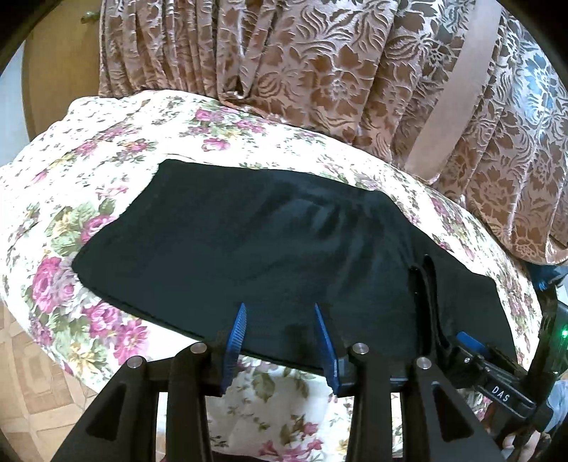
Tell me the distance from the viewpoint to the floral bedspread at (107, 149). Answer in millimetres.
Roughly 279 millimetres.
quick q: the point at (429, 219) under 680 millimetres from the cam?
yes
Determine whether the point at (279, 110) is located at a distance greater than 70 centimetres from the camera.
no
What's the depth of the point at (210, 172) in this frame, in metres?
Its depth is about 0.254 metres.
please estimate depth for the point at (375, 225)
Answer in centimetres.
The point at (375, 225) sits about 25.8 centimetres away.
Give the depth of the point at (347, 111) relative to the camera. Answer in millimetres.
Its depth is about 440 millimetres.
